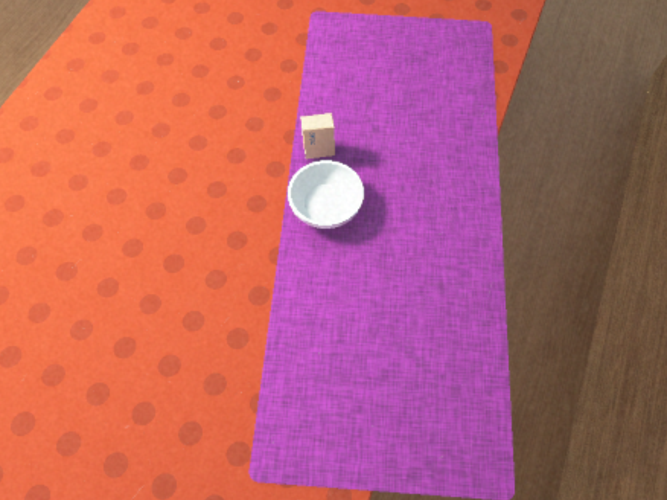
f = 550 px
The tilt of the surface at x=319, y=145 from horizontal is 90°.
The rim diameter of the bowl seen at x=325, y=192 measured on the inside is 7.5 centimetres.
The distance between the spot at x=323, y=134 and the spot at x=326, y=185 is 5.4 centimetres.
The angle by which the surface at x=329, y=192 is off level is 1°.
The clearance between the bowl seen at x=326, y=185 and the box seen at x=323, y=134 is 2.3 centimetres.
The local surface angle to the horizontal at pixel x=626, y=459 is 90°.
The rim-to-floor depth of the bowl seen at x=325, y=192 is 2.1 centimetres.
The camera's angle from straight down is 27°.
